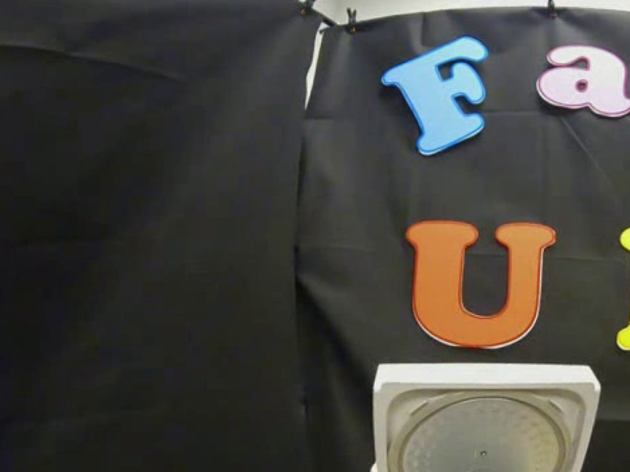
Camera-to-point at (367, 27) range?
1.077 m

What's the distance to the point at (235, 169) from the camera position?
0.908 m

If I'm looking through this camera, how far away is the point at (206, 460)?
0.752 m

